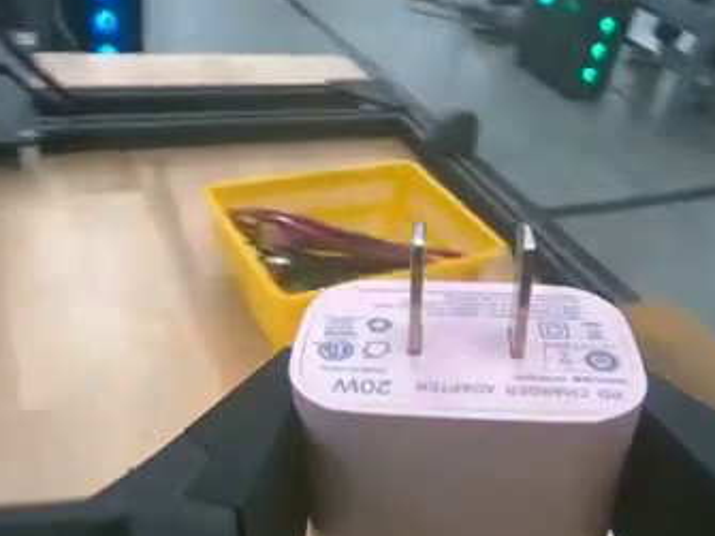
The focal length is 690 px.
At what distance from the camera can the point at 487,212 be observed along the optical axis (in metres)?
0.541

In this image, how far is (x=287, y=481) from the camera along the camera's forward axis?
0.083 m

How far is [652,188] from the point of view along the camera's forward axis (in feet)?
8.879

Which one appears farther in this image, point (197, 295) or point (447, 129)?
point (447, 129)

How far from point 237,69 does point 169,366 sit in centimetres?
38.6

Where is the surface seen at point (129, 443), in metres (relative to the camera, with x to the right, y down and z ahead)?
(-0.105, 0.081, 0.326)

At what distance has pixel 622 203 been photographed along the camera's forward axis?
255.0 centimetres

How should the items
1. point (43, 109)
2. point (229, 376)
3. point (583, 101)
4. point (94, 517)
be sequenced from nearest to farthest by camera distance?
point (94, 517) < point (229, 376) < point (43, 109) < point (583, 101)

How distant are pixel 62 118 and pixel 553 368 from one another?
515mm

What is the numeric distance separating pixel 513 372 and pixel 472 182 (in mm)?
491

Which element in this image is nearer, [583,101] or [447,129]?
[447,129]

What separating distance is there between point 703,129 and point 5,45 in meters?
3.541

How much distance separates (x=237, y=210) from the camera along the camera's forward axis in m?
0.413

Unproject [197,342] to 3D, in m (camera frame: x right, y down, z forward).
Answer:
(-0.087, 0.041, 0.385)

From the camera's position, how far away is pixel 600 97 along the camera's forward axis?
3.531m

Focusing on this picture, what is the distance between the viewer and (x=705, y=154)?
10.211 feet

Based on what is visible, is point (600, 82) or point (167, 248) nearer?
point (167, 248)

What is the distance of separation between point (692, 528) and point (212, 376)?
1.054 ft

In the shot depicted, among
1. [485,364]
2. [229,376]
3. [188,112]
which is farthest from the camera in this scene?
[188,112]

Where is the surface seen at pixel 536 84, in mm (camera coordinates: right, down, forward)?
(909, -929, 3497)

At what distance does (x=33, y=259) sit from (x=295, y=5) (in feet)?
10.919

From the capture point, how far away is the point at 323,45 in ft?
10.000

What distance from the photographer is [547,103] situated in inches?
130.01
